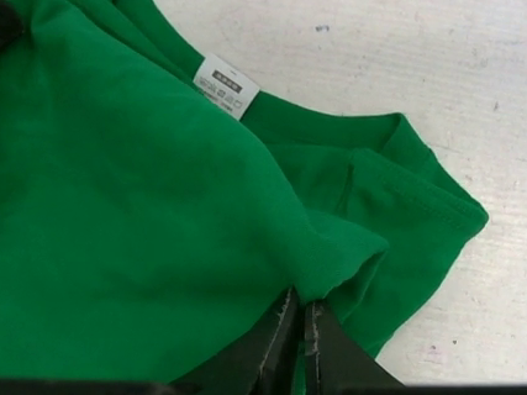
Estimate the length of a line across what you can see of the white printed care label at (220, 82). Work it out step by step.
True size ≈ 3.1 cm
Opposite edges: (200, 67), (250, 104)
Size in the image = √((250 - 200)² + (104 - 67)²) = 62 px
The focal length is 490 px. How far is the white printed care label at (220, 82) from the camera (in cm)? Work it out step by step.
Distance from the camera = focal length × true size / size in the image = 490 × 3.1 / 62 = 24.5 cm
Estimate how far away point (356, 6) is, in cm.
24.6
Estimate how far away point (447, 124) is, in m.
0.242
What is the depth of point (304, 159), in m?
0.233
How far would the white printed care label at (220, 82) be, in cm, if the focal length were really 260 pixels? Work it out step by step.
Distance from the camera = focal length × true size / size in the image = 260 × 3.1 / 62 = 13.0 cm
